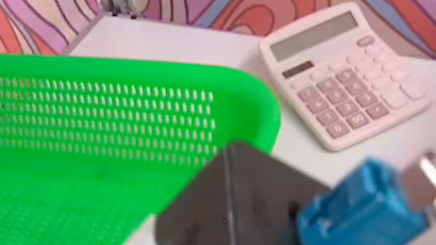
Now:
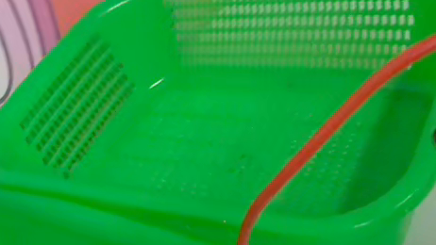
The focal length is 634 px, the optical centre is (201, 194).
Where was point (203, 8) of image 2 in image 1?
[14, 91]
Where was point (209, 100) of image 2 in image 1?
[19, 183]
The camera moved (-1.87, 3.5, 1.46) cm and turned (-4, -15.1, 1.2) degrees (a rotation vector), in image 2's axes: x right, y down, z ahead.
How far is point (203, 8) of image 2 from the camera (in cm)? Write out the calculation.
Match in image 1: (14, 91)
Lens distortion: small, but non-square pixels can throw off triangulation
Estimated depth ≈ 60.8 cm
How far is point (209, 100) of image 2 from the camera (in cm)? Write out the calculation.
Match in image 1: (19, 183)
Lens distortion: small, but non-square pixels can throw off triangulation
Estimated depth ≈ 62.0 cm
